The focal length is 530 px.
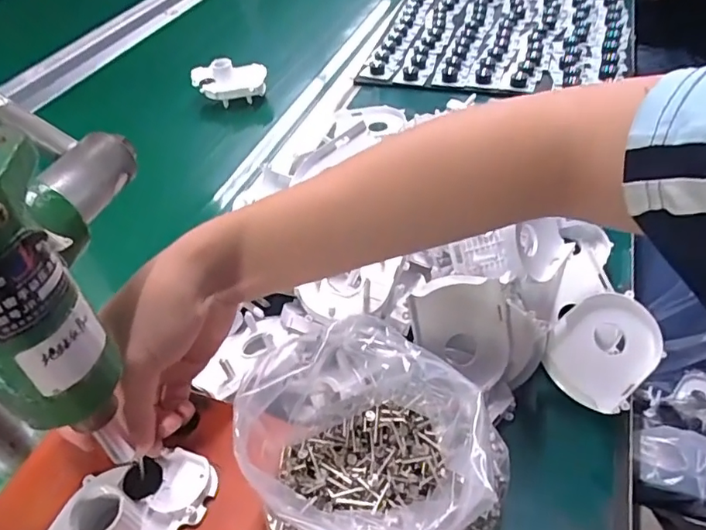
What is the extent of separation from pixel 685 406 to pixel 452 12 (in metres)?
0.669

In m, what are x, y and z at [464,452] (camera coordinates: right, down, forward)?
(0.051, 0.085, 0.244)

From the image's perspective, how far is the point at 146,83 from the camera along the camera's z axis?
3.017ft

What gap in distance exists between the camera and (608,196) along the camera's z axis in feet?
0.926

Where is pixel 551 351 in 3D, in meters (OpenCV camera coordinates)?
(0.141, 0.061, 0.380)

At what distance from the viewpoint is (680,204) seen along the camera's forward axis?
24.3 centimetres

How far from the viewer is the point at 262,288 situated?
294mm

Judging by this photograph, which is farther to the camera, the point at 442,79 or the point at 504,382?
the point at 442,79

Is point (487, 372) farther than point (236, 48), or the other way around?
point (236, 48)

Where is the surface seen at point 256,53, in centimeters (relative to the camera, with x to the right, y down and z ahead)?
(-26.3, -57.5, 144.9)

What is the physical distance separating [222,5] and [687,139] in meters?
1.286

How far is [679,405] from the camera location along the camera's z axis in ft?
2.274

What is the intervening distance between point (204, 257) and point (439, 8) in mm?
724

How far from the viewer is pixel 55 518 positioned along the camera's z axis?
0.910 ft

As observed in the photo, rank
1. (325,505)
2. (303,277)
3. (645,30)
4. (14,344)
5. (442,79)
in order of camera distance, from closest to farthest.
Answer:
(14,344) → (325,505) → (303,277) → (442,79) → (645,30)

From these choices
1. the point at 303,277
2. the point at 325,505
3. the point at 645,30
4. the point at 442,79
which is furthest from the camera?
the point at 645,30

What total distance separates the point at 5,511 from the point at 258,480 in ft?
0.522

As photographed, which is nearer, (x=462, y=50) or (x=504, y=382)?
(x=504, y=382)

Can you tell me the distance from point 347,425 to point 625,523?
18.4cm

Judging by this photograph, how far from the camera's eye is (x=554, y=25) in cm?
78.5

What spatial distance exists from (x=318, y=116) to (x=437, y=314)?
450 millimetres

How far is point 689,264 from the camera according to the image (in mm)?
274

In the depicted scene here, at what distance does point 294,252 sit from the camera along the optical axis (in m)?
0.291
